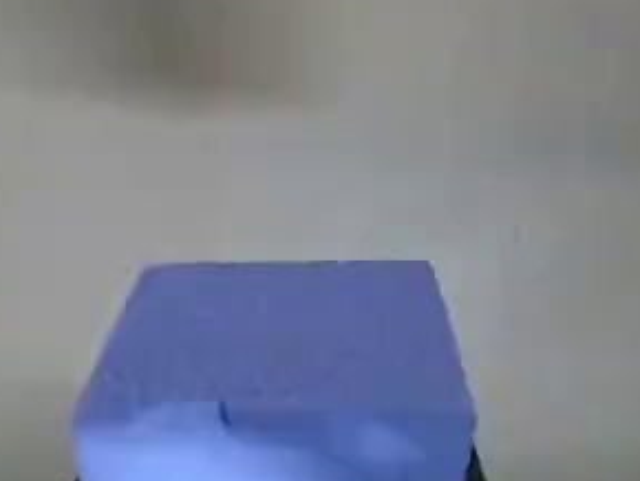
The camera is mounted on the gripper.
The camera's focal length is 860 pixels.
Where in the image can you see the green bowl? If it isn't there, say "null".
null
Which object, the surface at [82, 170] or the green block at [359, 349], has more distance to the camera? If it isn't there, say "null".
null
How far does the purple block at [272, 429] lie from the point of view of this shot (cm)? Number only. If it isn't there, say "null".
12.3
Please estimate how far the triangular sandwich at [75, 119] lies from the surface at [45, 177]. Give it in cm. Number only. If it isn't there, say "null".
null
